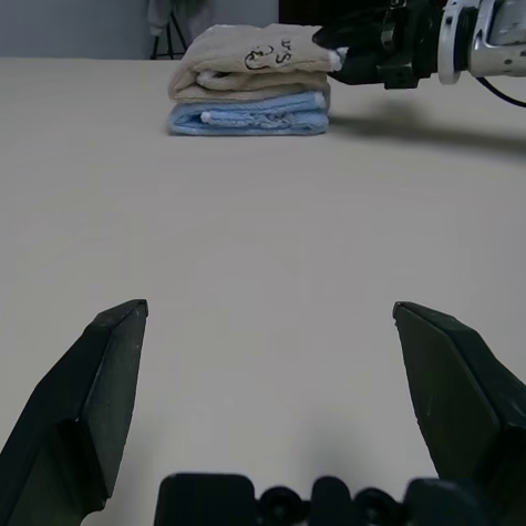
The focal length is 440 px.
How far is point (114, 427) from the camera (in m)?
0.09
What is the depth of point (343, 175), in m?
0.41
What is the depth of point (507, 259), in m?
0.30
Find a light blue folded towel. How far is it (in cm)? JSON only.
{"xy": [250, 113], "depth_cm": 47.5}
